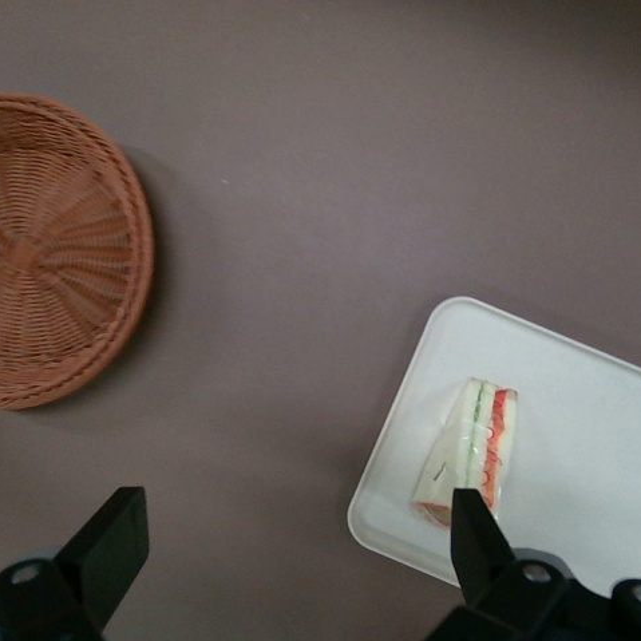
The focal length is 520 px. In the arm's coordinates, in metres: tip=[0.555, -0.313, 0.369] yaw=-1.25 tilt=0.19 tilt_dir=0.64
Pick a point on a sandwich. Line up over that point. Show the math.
Sandwich: at (471, 448)
Spot straight below the gripper: (349, 384)
Error right in the picture ≈ 0.118 m
Error up in the picture ≈ -0.061 m
Picture right, in the arm's axes = (cos(yaw), sin(yaw)) = (cos(-1.25), sin(-1.25)) = (0.315, -0.949)
Picture up, in the arm's axes = (-sin(yaw), cos(yaw)) = (0.949, 0.315)
Move = error right * picture right + error up * picture up = 0.118 * (0.315, -0.949) + (-0.061) * (0.949, 0.315) = (-0.021, -0.131) m
Goal = tip + move = (0.555, -0.313) + (-0.021, -0.131) = (0.534, -0.444) m
Distance to move = sqrt((-0.021)^2 + (-0.131)^2) = 0.133 m
Lined up before the move (within 0.02 m)? 0.133 >= 0.02, so no
